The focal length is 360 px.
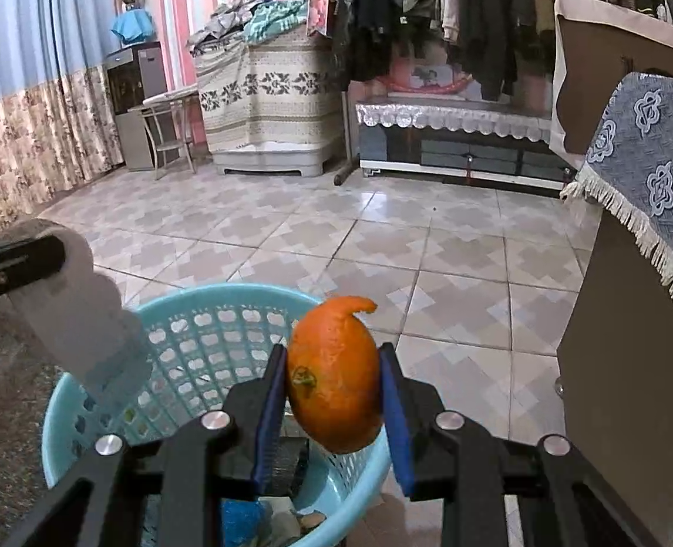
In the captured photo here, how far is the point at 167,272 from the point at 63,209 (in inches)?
62.34

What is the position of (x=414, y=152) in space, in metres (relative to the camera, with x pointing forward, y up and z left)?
(1.755, 0.615, -0.401)

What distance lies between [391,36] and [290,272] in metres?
1.190

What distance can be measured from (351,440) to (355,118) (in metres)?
2.046

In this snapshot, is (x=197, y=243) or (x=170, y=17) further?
(x=170, y=17)

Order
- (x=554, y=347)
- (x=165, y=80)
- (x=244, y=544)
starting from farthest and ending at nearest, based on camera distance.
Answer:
(x=165, y=80) → (x=554, y=347) → (x=244, y=544)

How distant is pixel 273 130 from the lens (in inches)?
72.02

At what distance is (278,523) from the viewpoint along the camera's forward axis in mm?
285

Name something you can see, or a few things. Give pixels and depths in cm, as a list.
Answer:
- orange peel [335,378]: 10.0 cm

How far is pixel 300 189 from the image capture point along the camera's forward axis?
181.1 cm

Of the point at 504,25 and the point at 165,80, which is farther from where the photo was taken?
the point at 165,80

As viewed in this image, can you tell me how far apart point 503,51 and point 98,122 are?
2.861 meters

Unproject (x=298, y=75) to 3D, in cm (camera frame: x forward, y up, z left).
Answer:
(162.0, 99.4, 19.1)

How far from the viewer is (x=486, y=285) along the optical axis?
1.072 m

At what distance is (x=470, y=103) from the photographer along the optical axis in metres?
1.647

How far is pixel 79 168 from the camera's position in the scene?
7.415 ft

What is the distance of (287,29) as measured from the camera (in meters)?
1.472

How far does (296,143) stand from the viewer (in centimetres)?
184.3
